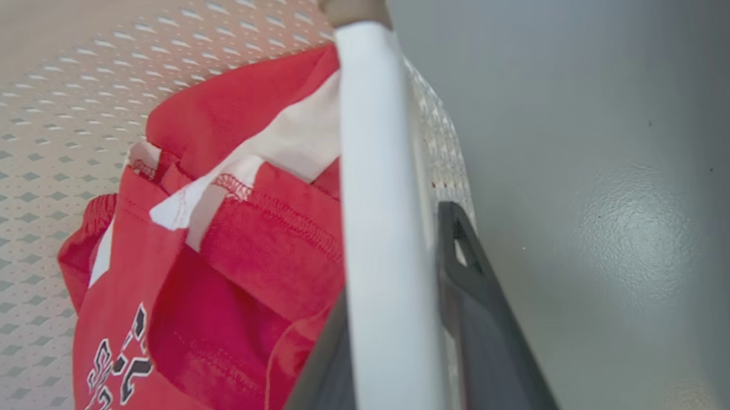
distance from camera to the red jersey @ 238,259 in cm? 14.1
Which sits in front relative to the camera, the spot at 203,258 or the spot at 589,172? spot at 203,258
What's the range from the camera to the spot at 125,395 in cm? 15.1
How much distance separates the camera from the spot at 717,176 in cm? 15.1
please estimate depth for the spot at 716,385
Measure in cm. 15.1
